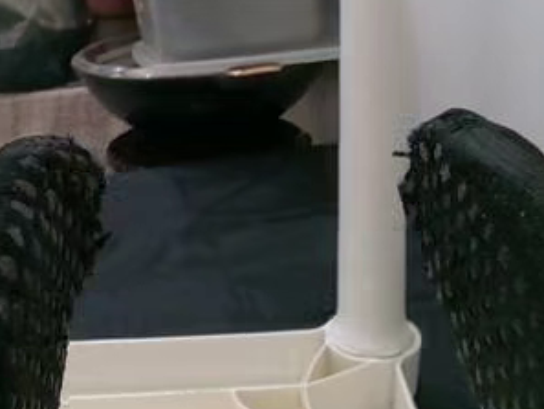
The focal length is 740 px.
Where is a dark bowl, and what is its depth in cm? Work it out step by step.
Pixel: (282, 83)
Endpoints: (79, 76), (293, 104)
Span in pixels = sqrt((293 - 79)^2 + (104 - 76)^2) = 216 px
Physical span ≈ 26.0 cm
Depth = focal length * physical span / span in pixels = 740 * 26.0 / 216 = 89.1 cm
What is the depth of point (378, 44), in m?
0.33
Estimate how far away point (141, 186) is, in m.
0.72
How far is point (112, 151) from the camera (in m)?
0.91
